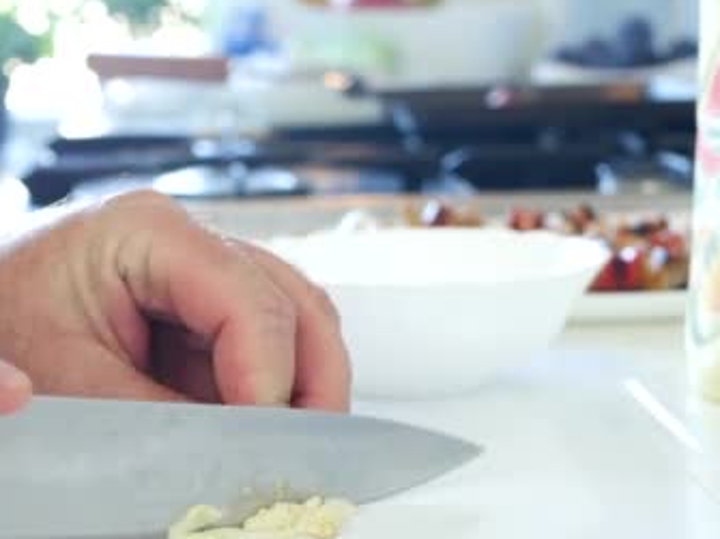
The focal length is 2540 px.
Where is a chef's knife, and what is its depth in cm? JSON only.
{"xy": [87, 467], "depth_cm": 82.7}
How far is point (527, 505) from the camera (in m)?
0.870
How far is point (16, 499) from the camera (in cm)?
82.0
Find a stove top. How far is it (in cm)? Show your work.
Position in the image: (396, 155)
Endpoints: (29, 175), (693, 142)
Size in pixels = sqrt((693 - 29)^2 + (175 - 142)^2) = 665 px
Actual size: about 44.3 cm
Distance = focal length * actual size / size in pixels = 2540 * 44.3 / 665 = 169.2 cm
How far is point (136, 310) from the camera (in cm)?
92.8
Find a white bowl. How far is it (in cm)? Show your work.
Position in the image: (443, 301)
Endpoints: (271, 250), (589, 284)
Size in pixels = sqrt((589 - 271)^2 + (284 - 250)^2) = 320 px
Actual size: about 12.8 cm
Distance = focal length * actual size / size in pixels = 2540 * 12.8 / 320 = 101.6 cm
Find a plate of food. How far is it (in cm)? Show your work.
Position in the image: (617, 230)
Endpoints: (342, 217), (686, 273)
Size in pixels = sqrt((686 - 342)^2 + (273 - 217)^2) = 349 px
Actual size: about 16.3 cm
Distance = focal length * actual size / size in pixels = 2540 * 16.3 / 349 = 118.6 cm
